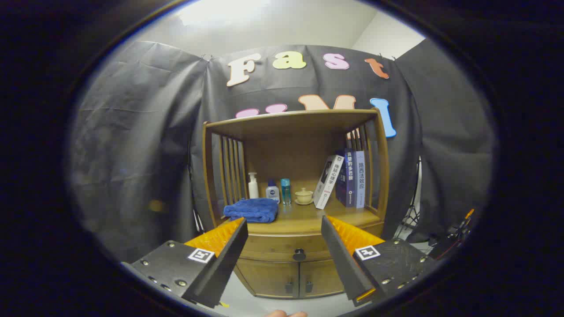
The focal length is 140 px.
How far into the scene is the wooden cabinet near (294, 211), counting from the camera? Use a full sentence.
The z-distance from the camera to the wooden cabinet near (294, 211) is 56 cm.

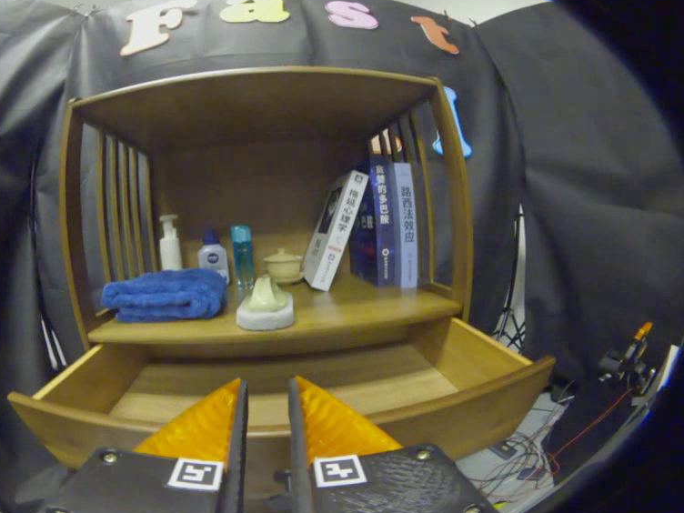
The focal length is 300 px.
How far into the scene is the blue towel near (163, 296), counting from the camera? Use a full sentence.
The z-distance from the camera to the blue towel near (163, 296) is 35 cm.

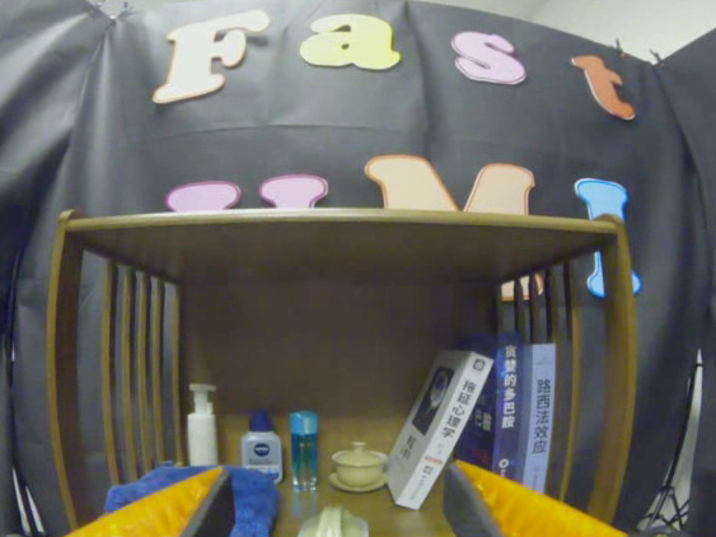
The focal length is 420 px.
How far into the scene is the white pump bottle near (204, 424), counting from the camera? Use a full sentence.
The z-distance from the camera to the white pump bottle near (204, 424) is 56 cm.

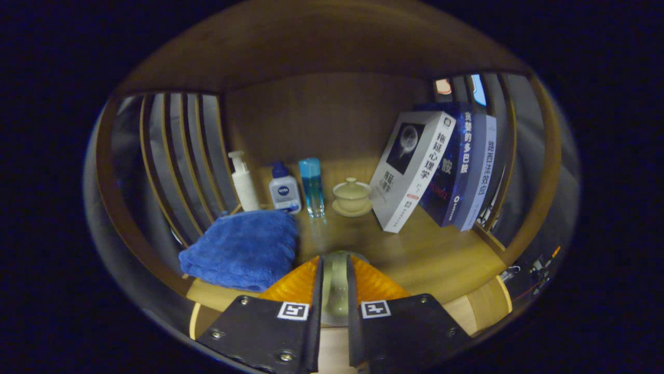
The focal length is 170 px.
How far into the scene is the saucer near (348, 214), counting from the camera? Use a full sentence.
The z-distance from the camera to the saucer near (348, 214) is 34 cm.

